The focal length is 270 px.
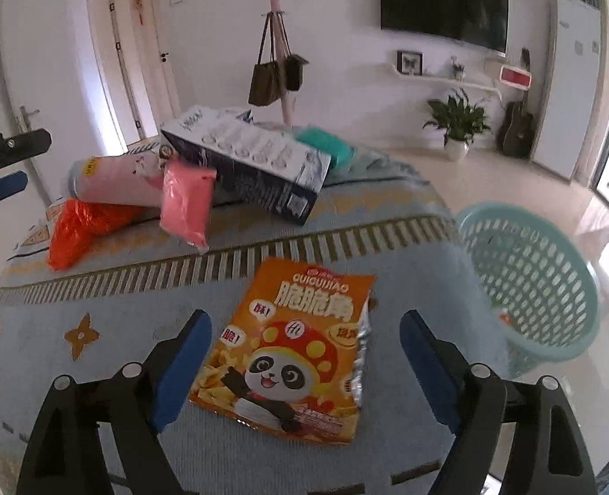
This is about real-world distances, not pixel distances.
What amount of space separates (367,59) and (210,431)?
1.877 metres

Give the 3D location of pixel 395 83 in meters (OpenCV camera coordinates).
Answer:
(0.604, -1.096, 1.528)

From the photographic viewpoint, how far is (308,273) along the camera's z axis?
17.4 cm

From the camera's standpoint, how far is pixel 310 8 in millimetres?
1151

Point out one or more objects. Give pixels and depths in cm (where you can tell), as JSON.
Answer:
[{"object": "teal basket", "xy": [531, 284], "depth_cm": 36.2}, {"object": "orange snack packet", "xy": [291, 346], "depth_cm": 14.0}, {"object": "table cover", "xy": [34, 371]}, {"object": "printed box", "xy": [246, 164], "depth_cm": 18.0}, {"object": "pink pouch", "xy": [186, 200], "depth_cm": 17.9}]

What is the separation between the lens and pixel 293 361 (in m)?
0.134

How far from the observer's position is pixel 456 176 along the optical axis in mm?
1569

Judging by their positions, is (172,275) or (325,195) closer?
(172,275)

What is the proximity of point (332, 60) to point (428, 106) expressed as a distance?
2.533ft

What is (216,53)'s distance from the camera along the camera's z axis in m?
1.297

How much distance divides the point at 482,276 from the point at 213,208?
0.465m

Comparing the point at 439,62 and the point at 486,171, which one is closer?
the point at 439,62

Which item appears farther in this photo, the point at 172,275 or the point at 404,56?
the point at 404,56

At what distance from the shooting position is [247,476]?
0.095 meters

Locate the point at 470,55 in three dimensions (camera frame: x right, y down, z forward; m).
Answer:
(1.202, -1.386, 1.345)

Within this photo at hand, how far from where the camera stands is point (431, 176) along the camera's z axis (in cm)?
158.4

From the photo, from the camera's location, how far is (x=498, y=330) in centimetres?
15.2

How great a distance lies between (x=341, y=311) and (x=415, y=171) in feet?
0.649
